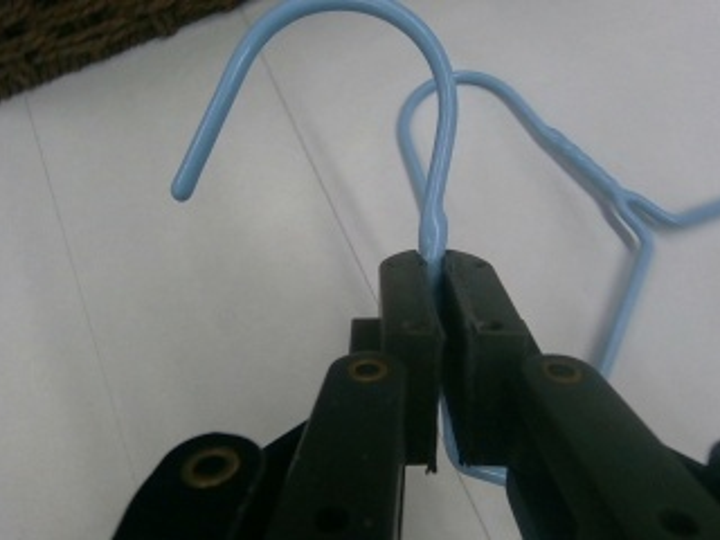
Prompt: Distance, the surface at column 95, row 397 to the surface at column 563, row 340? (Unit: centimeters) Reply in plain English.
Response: Roughly 15 cm.

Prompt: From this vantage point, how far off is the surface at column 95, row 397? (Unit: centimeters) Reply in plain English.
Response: Approximately 16 cm.

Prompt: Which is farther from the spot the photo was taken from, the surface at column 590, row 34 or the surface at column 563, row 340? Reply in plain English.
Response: the surface at column 590, row 34

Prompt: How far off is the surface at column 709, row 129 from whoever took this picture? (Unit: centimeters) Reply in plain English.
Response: Estimated at 17 cm.

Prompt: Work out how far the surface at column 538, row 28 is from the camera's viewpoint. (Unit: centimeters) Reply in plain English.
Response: 19 cm or so.

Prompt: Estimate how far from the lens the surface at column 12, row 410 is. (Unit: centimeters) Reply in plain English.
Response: Looks like 16 cm.

